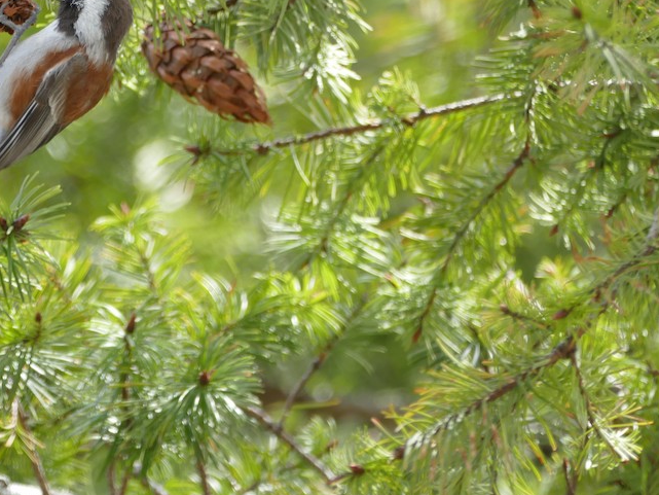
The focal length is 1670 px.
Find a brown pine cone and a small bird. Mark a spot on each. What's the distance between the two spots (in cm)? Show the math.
Brown pine cone: pixel (204, 71), depth: about 61.6 cm
Small bird: pixel (48, 76), depth: about 63.7 cm
Difference across the image: about 5.8 cm
Depth difference = 63.7 - 61.6 = 2.1 cm
Straight-line distance = sqrt(difference across the image^2 + depth difference^2) = sqrt(5.8^2 + 2.1^2) = 6.2 cm
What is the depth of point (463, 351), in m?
0.656
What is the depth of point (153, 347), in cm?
62.0
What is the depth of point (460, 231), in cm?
65.3
